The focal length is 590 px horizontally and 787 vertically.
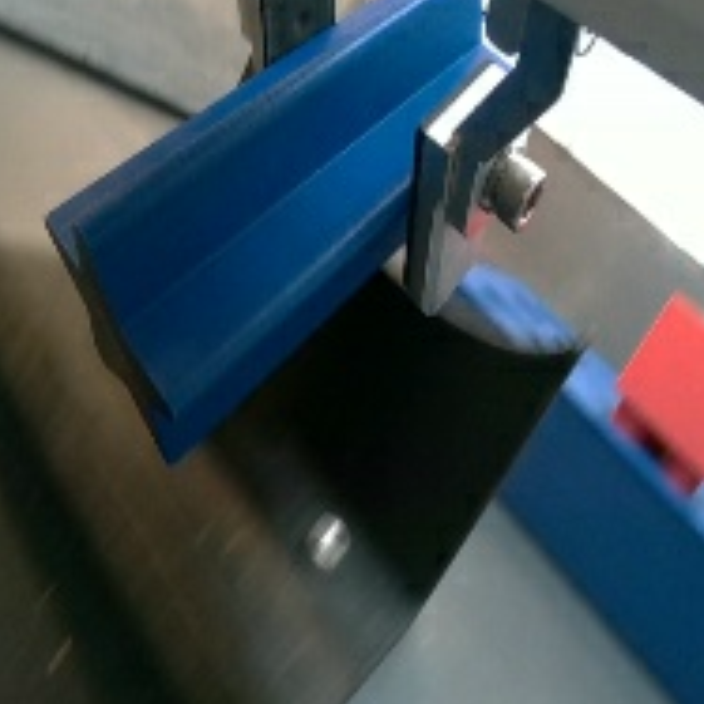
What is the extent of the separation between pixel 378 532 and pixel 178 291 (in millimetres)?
83

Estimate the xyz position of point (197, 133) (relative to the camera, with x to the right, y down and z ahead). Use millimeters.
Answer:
(-29, -31, 107)

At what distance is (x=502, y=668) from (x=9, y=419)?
145 millimetres

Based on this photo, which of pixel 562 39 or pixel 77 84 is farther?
pixel 77 84

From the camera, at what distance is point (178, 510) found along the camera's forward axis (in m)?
0.127

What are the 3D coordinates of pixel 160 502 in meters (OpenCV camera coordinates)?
(-0.041, 0.024, 0.126)

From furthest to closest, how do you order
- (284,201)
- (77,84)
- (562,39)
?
(77,84) → (284,201) → (562,39)

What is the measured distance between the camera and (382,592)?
0.154 m

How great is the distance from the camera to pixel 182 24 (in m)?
0.374

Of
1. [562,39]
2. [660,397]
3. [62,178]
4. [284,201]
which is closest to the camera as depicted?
[562,39]

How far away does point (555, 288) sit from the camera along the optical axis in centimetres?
55.4

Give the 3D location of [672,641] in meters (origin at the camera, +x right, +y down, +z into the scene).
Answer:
(0.129, 0.088, 0.243)

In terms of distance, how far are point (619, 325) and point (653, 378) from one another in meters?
0.289

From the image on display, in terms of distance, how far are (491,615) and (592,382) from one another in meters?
0.170

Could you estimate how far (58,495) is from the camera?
0.114m

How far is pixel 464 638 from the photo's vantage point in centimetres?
18.0

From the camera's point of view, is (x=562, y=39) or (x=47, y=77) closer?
(x=562, y=39)

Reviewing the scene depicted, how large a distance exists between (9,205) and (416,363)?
130 mm

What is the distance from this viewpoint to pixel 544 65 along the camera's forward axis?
9.5 cm

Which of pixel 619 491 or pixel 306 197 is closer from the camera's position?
pixel 306 197

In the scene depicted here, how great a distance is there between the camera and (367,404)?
0.542 ft

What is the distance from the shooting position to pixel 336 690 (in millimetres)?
122

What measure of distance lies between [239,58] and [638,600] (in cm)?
36.2
